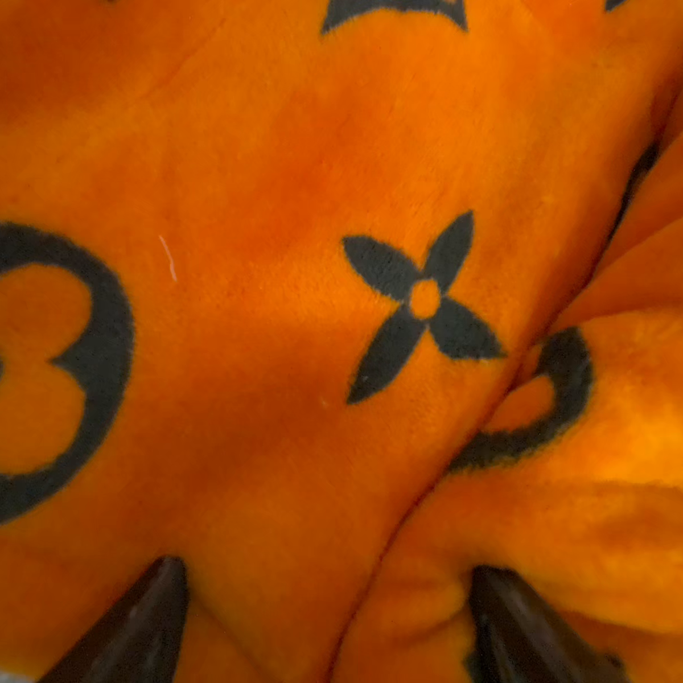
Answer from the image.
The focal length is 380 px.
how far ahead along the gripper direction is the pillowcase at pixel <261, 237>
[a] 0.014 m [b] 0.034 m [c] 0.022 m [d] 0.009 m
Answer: [b] 0.034 m
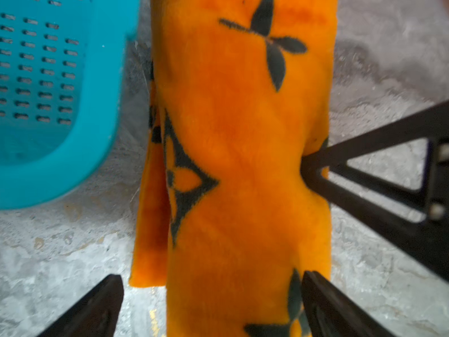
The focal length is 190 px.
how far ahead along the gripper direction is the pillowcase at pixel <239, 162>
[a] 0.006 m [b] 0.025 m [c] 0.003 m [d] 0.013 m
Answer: [b] 0.025 m
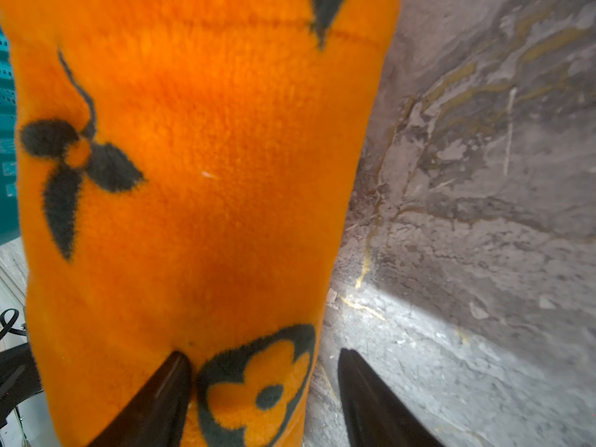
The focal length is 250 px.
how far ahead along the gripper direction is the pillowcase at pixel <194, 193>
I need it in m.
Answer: 0.005 m
